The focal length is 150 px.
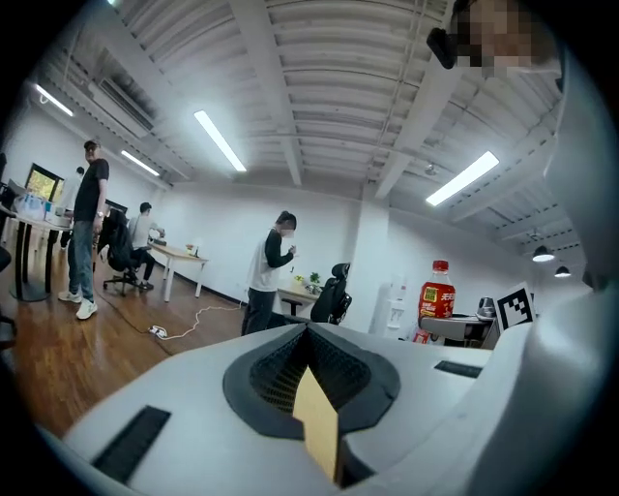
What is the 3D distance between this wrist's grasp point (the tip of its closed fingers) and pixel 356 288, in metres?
2.223

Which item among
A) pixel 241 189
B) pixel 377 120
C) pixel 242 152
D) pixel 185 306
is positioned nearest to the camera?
pixel 377 120

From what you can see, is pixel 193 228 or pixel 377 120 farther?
pixel 193 228

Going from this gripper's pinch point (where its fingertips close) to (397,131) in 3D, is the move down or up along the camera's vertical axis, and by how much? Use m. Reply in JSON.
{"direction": "up", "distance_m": 1.417}

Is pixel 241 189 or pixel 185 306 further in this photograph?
pixel 241 189

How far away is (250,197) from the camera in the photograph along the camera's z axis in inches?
106.18

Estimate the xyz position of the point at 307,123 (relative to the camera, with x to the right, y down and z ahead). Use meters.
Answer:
(0.003, -1.570, 1.513)

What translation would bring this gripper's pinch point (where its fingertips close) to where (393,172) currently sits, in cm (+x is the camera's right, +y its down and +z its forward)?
(114.2, -106.3, 155.5)

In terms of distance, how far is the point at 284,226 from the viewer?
1.347 m

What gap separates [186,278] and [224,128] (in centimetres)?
294.5

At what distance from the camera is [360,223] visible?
7.356 feet

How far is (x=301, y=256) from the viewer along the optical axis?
8.000ft

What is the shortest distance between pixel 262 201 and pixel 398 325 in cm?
308.3

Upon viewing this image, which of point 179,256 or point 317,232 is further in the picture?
point 317,232

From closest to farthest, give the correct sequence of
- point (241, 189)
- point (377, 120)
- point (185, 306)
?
point (377, 120) < point (185, 306) < point (241, 189)

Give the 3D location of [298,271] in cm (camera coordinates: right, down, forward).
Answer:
(-14.2, 38.6, 240.9)

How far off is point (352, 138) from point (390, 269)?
202.7 cm

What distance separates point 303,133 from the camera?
1.675 metres

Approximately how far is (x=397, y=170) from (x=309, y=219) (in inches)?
59.91

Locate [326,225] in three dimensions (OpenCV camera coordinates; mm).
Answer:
(330, -395, 2448)

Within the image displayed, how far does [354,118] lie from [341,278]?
5.785 feet

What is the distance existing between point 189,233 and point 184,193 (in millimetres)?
1202

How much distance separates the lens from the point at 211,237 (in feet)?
8.810

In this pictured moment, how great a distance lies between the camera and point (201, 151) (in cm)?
224.9

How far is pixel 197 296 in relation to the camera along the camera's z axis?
207.8 cm

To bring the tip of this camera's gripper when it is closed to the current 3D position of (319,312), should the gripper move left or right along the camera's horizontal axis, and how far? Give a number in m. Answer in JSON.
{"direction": "right", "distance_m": 0.113}

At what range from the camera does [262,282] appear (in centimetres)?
125.6
